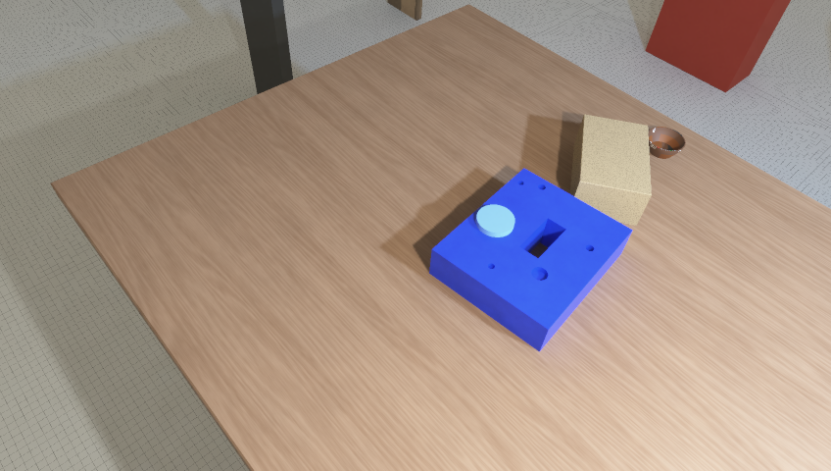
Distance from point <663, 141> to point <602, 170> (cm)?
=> 21 cm
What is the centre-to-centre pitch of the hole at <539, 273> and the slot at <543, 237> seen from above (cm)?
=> 6 cm
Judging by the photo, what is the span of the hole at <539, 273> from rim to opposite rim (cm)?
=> 2 cm
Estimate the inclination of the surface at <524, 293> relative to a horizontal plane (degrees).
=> 0°
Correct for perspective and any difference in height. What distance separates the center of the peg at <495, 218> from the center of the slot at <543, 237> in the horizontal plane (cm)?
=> 6 cm
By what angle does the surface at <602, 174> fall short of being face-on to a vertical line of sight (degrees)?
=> 0°
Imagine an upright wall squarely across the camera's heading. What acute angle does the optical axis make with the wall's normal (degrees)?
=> 49°
